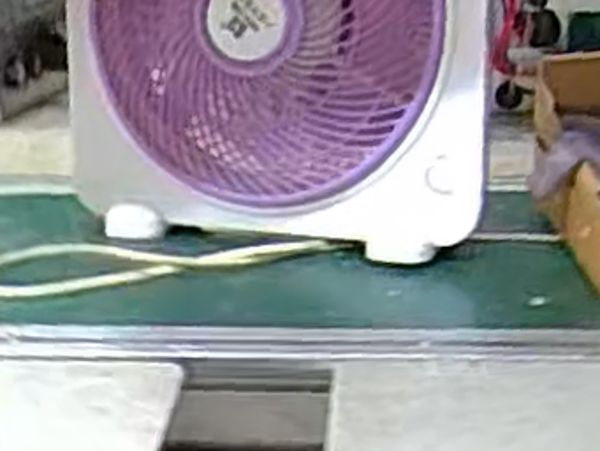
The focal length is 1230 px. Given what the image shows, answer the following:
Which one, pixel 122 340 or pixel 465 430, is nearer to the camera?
pixel 465 430

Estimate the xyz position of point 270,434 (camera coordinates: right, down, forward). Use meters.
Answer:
(-0.018, 0.123, 0.728)

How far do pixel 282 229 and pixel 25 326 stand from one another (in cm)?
20.5

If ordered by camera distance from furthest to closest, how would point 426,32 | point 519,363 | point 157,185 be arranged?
point 157,185
point 426,32
point 519,363

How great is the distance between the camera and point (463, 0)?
799 millimetres

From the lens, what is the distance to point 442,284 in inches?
32.56

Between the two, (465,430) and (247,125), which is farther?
(247,125)

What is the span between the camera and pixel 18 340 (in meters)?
0.75

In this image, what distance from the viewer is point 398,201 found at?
84.6cm

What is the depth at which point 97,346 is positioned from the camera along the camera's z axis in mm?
736

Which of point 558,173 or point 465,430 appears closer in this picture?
point 465,430

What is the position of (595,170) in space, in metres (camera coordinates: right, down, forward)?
(0.196, -0.037, 0.821)

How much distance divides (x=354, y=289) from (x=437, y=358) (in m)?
0.13

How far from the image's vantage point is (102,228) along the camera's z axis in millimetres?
932

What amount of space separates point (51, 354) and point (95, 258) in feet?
0.46

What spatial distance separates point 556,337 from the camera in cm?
73.2

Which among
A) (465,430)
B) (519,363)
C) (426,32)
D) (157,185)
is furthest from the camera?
(157,185)

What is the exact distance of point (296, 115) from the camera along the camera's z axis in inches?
34.04

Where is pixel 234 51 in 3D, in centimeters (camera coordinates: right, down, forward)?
(-4.5, -12.1, 85.5)

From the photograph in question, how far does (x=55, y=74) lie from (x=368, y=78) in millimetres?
584

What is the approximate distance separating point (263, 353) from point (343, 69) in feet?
0.74

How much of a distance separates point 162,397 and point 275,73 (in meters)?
0.28

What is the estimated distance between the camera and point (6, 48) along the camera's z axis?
4.243ft
